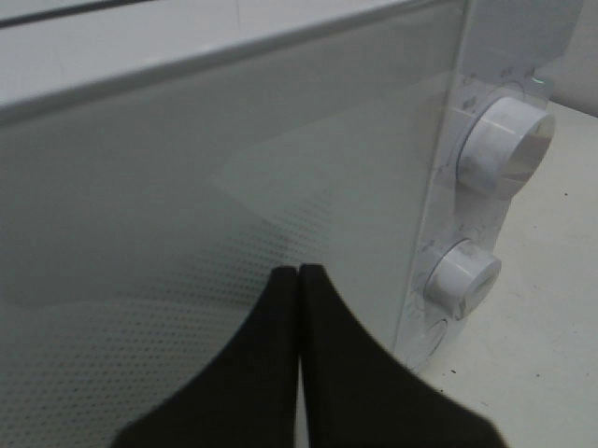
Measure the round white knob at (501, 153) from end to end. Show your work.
Physical size ≈ 3.4 cm
Edges: (482, 192), (527, 104)
Size in the image = √((527 - 482)² + (192 - 104)²) = 99 px
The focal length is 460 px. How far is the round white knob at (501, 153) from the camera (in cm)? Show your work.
Distance = focal length · physical size / size in the image = 460 · 3.4 / 99 = 15.8 cm
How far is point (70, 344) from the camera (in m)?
0.091
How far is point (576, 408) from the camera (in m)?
0.282
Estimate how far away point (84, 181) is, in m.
0.077
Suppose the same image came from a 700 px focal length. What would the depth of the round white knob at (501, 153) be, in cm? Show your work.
Distance = focal length · physical size / size in the image = 700 · 3.4 / 99 = 24.0 cm
